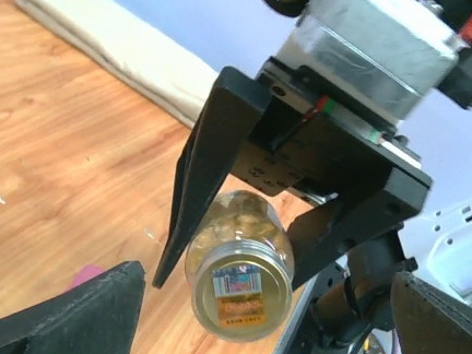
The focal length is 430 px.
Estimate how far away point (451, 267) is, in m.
0.390
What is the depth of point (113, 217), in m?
0.425
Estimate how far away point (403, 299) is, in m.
0.135
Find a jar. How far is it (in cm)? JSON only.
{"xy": [240, 264], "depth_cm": 16.4}
